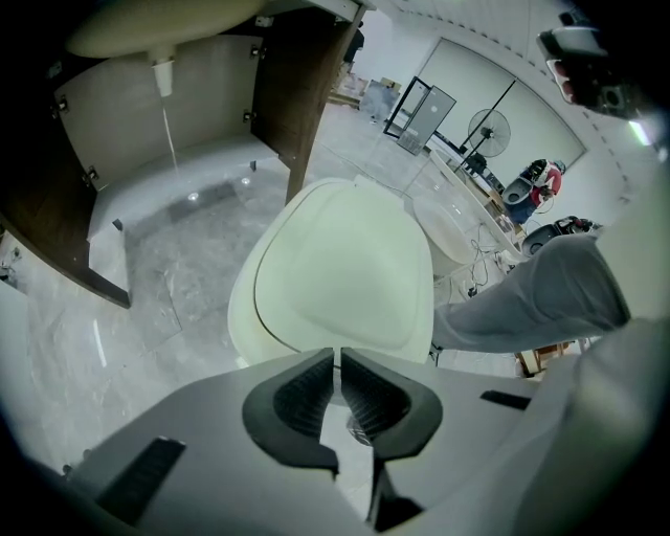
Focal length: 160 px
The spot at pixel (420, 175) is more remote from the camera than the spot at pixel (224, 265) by 112.0 centimetres.
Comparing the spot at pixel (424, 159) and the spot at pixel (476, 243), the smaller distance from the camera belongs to the spot at pixel (476, 243).
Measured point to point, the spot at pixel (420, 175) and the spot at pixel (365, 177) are 105.0 centimetres apart.
